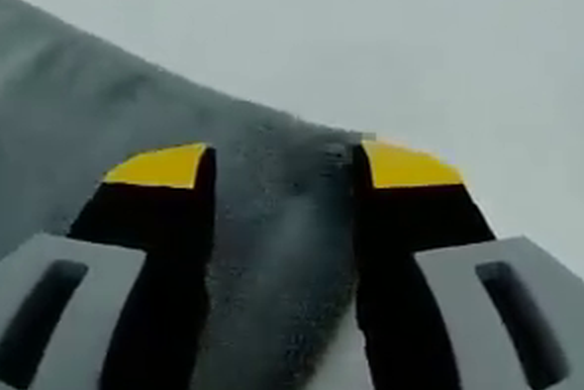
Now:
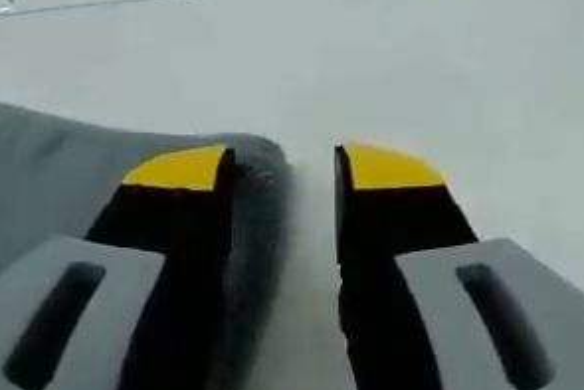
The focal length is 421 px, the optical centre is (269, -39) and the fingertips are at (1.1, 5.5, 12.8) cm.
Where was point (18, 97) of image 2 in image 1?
[74, 16]
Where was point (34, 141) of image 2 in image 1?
[101, 76]
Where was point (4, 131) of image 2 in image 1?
[57, 52]
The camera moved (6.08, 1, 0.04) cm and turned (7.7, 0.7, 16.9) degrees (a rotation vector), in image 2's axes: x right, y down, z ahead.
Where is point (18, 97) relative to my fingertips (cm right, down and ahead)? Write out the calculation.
Match in image 1: (74, 16)
Lens distortion: too large to triangulate
Estimated depth ≈ 24.0 cm
Right of the camera ≈ -17.2 cm
Down from the camera ≈ 9.3 cm
From the fingertips = (right, down, depth) - fingertips = (-17.2, 9.3, 24.0) - (1.1, 5.5, 12.8) = (-18.3, 3.8, 11.2) cm
Between the fingers? no
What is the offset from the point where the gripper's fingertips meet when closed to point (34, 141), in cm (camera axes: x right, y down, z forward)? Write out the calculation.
Match in image 1: (101, 76)
Lens distortion: too large to triangulate
Estimated depth ≈ 19.2 cm
Right of the camera ≈ -13.1 cm
Down from the camera ≈ 10.0 cm
From the fingertips = (right, down, depth) - fingertips = (-13.1, 10.0, 19.2) - (1.1, 5.5, 12.8) = (-14.2, 4.5, 6.4) cm
Between the fingers? no
